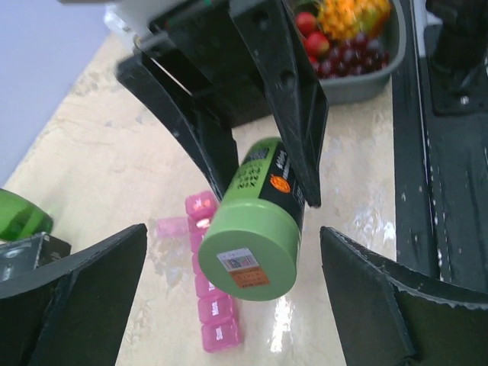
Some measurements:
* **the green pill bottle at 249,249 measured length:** 3.1 inches
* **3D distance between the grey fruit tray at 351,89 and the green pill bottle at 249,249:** 14.4 inches
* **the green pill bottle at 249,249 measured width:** 1.7 inches
